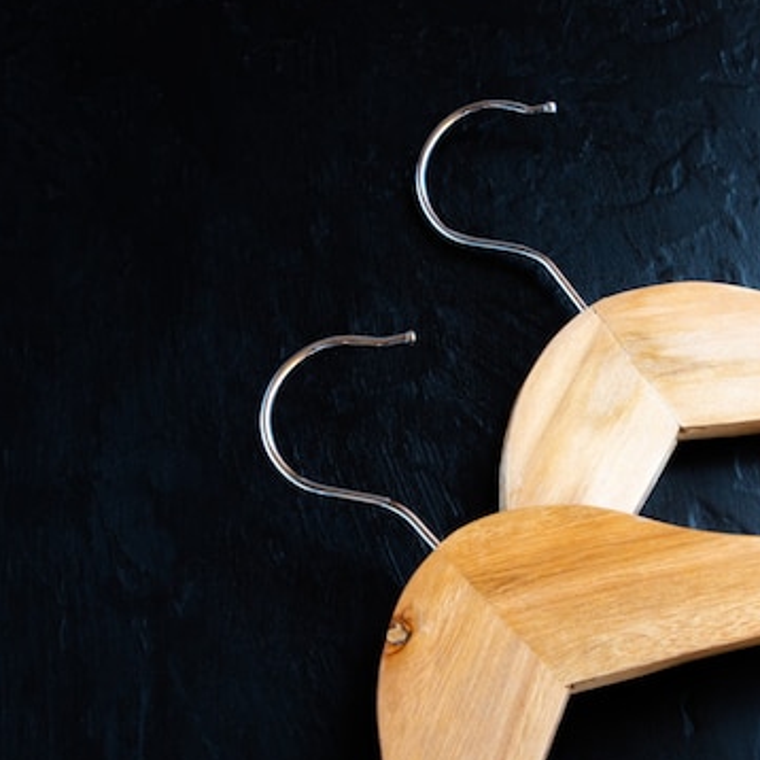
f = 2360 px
- Width across the hook twist at pixel [470, 236], please. Measure in millimetres.
= 49
- What is the Euclidean distance between the hook twist at pixel [470, 236] and the shiny metal wire at pixel [321, 485]? Measure in millimetres.
= 85
- What would you say the width of the shiny metal wire at pixel [321, 485] is? Measure in millimetres.
= 51
- Give me the depth of the hook twist at pixel [470, 236]. Measure in millimetres.
= 673
